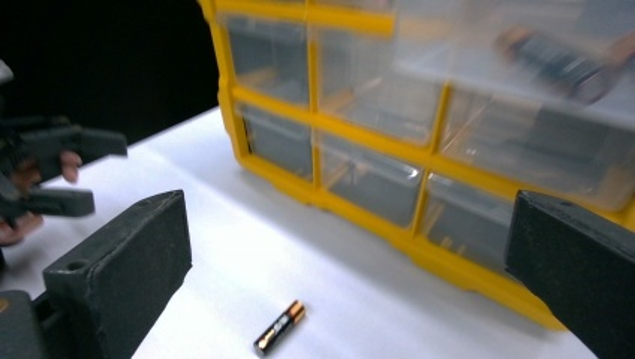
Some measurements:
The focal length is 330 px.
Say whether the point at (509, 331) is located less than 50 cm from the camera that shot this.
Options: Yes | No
Yes

